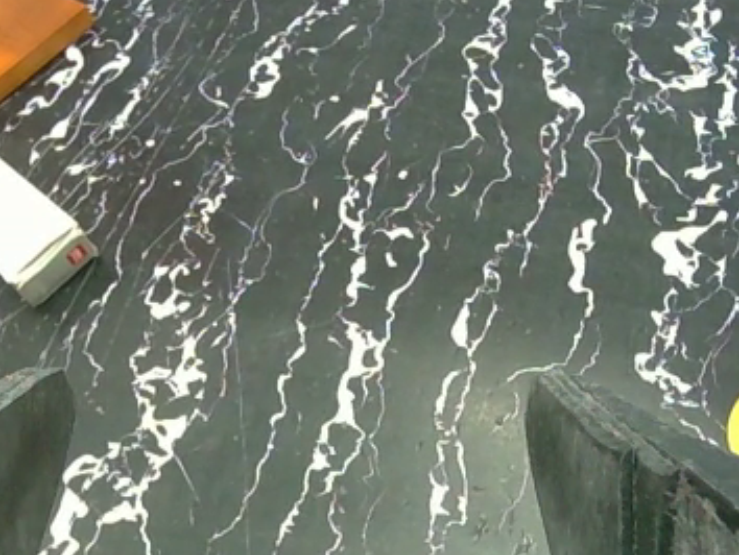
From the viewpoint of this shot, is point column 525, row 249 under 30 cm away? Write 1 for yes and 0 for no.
0
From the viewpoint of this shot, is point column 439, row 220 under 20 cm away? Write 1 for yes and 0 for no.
0
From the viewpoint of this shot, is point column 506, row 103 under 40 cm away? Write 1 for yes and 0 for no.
0
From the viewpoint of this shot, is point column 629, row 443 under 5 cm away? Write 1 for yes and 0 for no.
0
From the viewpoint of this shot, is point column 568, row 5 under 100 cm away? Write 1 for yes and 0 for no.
1
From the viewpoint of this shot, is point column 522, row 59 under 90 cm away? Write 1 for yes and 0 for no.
1
